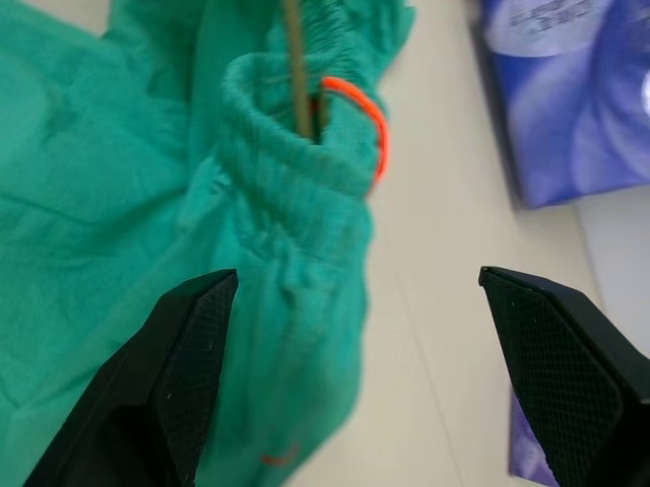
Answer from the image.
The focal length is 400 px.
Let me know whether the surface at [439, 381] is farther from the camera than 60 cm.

No

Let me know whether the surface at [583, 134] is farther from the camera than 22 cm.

Yes

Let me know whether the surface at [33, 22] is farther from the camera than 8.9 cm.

Yes

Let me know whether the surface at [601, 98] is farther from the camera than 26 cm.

Yes

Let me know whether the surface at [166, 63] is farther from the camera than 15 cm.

Yes

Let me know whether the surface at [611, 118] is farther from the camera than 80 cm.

No

